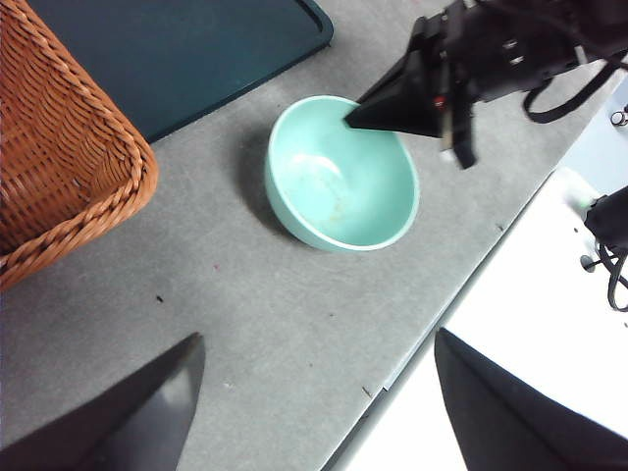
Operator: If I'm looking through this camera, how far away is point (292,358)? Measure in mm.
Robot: 313
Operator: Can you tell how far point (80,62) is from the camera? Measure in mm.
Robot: 336
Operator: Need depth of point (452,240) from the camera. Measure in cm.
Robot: 40.9
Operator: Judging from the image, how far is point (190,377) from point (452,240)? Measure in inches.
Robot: 13.3
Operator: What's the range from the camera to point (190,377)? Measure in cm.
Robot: 11.0
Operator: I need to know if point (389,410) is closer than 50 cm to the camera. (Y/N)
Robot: Y
